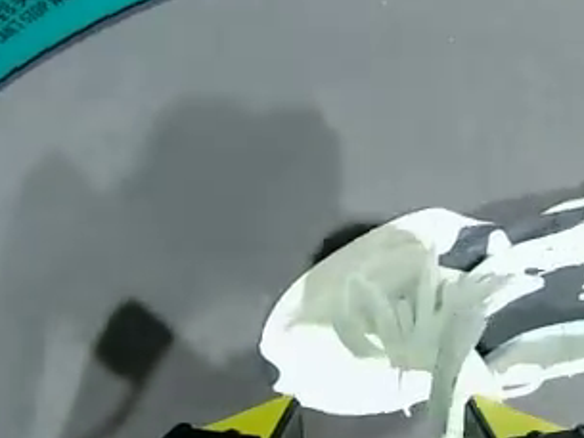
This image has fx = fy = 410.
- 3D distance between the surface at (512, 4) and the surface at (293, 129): 193 mm
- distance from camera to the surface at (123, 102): 293 mm
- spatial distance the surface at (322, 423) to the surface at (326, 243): 129 mm
